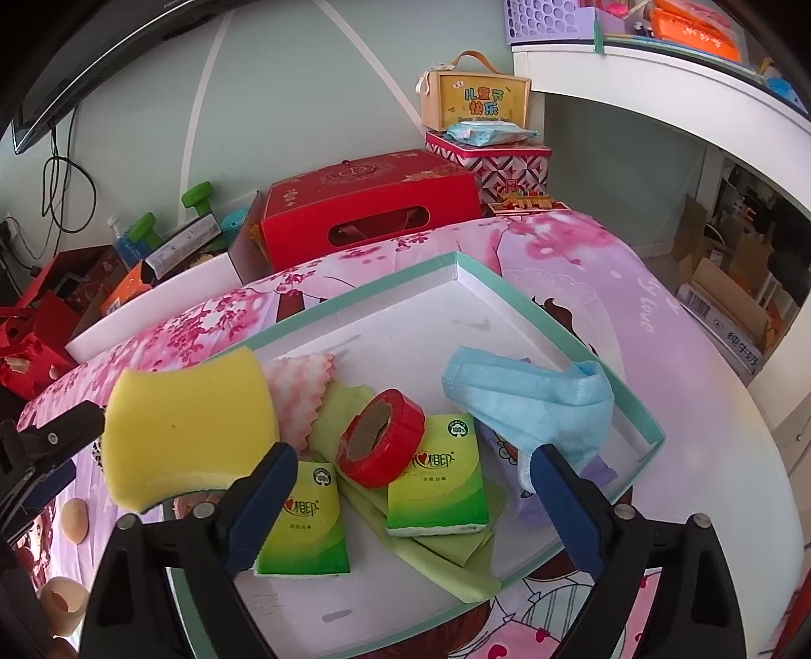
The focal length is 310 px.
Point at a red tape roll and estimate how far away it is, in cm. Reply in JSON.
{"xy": [383, 439], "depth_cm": 14.3}
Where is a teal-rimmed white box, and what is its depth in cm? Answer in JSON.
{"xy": [505, 288], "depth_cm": 23.7}
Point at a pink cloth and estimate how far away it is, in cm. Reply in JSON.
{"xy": [299, 396], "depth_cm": 18.7}
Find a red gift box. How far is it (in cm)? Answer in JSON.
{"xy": [370, 213], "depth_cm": 41.2}
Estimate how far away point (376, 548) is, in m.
0.146
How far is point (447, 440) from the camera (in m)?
0.156
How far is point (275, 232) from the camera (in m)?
0.384
